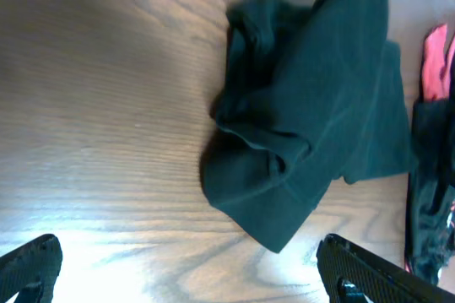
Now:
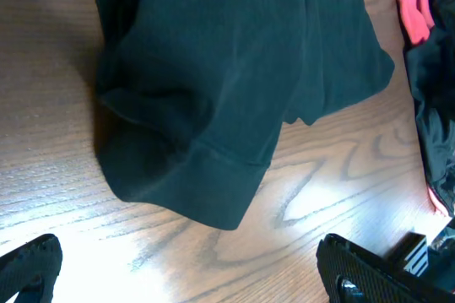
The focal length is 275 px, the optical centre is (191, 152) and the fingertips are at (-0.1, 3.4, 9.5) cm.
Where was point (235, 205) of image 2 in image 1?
[285, 230]
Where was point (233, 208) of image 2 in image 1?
[283, 232]
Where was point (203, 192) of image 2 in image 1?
[266, 214]
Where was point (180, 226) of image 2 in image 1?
[237, 238]
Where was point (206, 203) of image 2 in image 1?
[265, 223]
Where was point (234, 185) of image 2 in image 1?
[290, 214]
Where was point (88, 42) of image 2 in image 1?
[215, 84]
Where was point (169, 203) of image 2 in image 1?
[237, 217]
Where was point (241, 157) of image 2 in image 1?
[303, 194]
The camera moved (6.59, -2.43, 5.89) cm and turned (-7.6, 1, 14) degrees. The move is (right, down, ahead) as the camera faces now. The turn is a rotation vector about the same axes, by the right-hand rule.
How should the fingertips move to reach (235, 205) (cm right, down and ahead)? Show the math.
Match in image 1: (285, 230)
Lens distortion: small
Corrected for the turn = (285, 230) rotated by (7.6, -1, -14) degrees = (289, 168)
Shift in x = 289 − 235 = 54 px
Pixels from centre = 289 − 191 = 98 px
Depth = (focal length × move right − pixels from centre × move ahead) ÷ shift = (275 × 6.59 − 98 × 5.89) ÷ 54 = (1812.25 − 577.22) ÷ 54 = 1235.03 ÷ 54 = 22.9 cm
Right of the camera = (x − centre x) × depth ÷ focal length = (235 − 191) × 22.9 ÷ 275 = 3.7 cm
Down from the camera = (y − centre y) × depth ÷ focal length = (205 − 152) × 22.9 ÷ 275 = 4.4 cm
Offset = (right, down, depth) − fingertips = (3.7, 4.4, 22.9) − (-0.1, 3.4, 9.5) = (3.8, 1.0, 13.4) cm
Is that point where the fingertips would close? no
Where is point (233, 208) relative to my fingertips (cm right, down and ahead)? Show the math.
Match in image 1: (283, 232)
Lens distortion: small
Corrected for the turn = (283, 232) rotated by (7.6, -1, -14) degrees = (287, 171)
Shift in x = 287 − 233 = 54 px
Pixels from centre = 287 − 191 = 96 px
Depth = (focal length × move right − pixels from centre × move ahead) ÷ shift = (275 × 6.59 − 96 × 5.89) ÷ 54 = (1812.25 − 565.44) ÷ 54 = 1246.81 ÷ 54 = 23.1 cm
Right of the camera = (x − centre x) × depth ÷ focal length = (233 − 191) × 23.1 ÷ 275 = 3.5 cm
Down from the camera = (y − centre y) × depth ÷ focal length = (208 − 152) × 23.1 ÷ 275 = 4.7 cm
Offset = (right, down, depth) − fingertips = (3.5, 4.7, 23.1) − (-0.1, 3.4, 9.5) = (3.6, 1.3, 13.6) cm
Is that point where the fingertips would close? no
